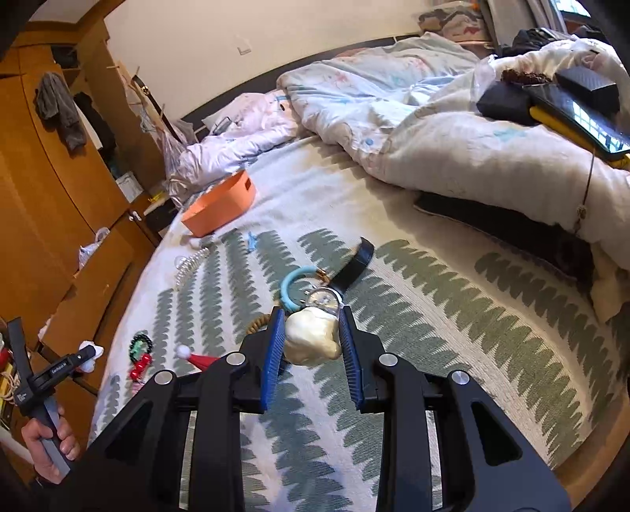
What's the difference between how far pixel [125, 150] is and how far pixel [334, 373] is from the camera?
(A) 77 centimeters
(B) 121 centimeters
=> (B) 121 centimeters
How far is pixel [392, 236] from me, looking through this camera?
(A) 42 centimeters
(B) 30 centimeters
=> (B) 30 centimeters
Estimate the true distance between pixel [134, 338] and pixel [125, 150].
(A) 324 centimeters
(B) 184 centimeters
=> (B) 184 centimeters
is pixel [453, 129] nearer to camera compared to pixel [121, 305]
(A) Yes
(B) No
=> (A) Yes
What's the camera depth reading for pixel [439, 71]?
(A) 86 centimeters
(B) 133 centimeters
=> (A) 86 centimeters
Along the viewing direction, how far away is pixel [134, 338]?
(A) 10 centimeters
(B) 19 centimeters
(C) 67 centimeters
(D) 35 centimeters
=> (D) 35 centimeters
